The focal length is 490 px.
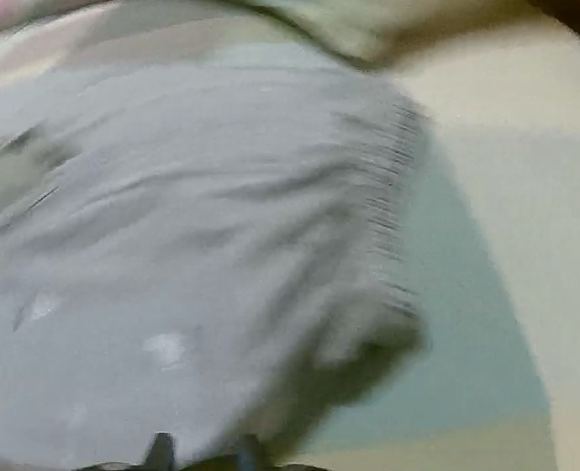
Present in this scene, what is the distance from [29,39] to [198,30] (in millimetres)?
477

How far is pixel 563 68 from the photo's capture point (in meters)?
0.47

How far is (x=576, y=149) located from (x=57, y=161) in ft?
1.45

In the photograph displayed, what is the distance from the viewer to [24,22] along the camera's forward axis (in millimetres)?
901

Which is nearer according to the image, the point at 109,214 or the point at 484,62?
the point at 109,214

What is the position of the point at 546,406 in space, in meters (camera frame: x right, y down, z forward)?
(0.118, 0.069, 0.188)

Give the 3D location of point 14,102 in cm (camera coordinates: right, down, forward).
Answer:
(-35.5, -19.6, 56.9)

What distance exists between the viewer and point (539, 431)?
0.18 metres

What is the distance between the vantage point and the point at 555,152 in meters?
0.34

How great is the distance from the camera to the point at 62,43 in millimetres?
755

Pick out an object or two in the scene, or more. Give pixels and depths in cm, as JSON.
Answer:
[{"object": "pants", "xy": [126, 249], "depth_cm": 29.4}]

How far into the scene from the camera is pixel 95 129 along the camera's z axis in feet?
1.40

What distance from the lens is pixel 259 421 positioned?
19.1cm

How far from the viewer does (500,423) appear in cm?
18.6

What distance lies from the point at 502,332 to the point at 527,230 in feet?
0.27

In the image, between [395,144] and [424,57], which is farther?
[424,57]

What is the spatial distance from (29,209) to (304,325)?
0.26 meters

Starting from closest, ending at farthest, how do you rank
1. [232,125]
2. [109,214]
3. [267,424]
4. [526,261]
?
[267,424], [526,261], [109,214], [232,125]
